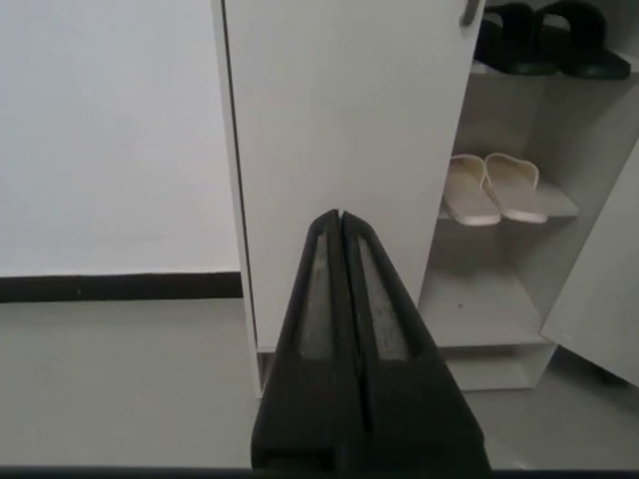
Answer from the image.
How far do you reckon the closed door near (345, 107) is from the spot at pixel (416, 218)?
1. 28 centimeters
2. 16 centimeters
2
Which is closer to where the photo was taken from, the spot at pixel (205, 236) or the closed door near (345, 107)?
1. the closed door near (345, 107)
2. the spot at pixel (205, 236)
1
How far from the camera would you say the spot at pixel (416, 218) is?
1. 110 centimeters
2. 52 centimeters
2
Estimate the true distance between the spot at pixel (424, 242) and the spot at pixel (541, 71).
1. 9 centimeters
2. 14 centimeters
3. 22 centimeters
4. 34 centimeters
3
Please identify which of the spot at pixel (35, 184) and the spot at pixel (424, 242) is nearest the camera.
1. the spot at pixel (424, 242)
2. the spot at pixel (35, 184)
1
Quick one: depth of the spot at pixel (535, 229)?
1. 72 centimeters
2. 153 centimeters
1
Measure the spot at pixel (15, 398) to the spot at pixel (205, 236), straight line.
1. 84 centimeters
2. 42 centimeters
2
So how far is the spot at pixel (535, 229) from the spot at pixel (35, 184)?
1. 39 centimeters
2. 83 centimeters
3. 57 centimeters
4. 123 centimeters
2
